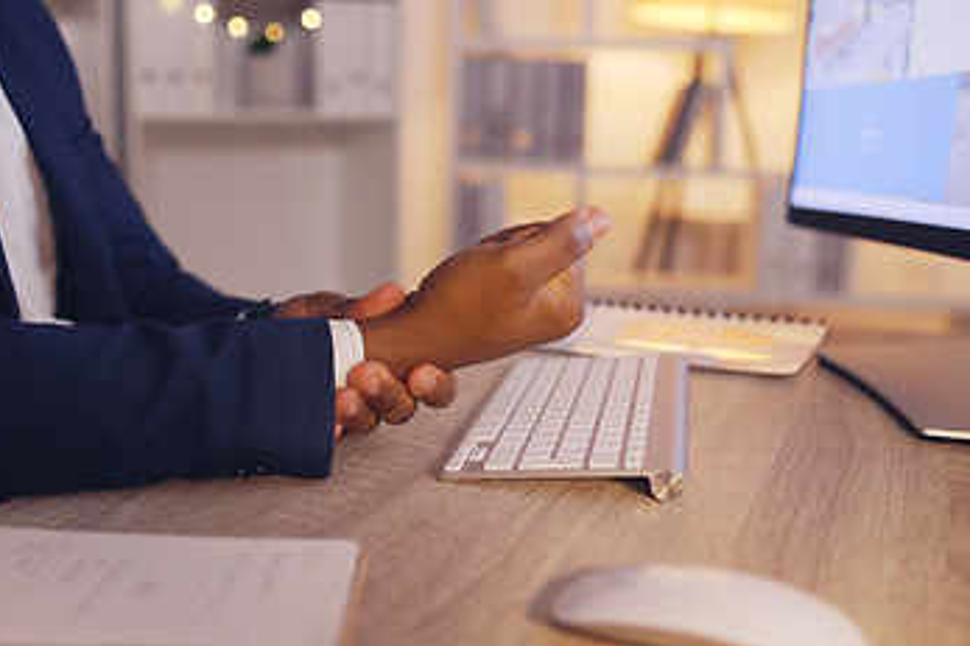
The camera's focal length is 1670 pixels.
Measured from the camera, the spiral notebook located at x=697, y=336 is 122 centimeters away.
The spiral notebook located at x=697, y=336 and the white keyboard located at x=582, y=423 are 32 centimeters apart.
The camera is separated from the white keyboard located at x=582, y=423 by 93 centimeters.
